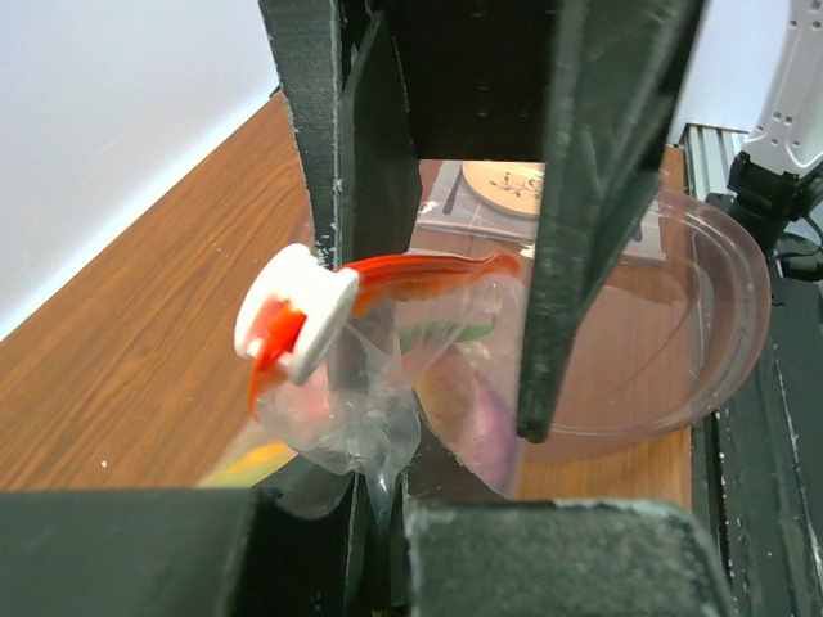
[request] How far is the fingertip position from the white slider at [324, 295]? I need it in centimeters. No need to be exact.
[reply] ~6cm
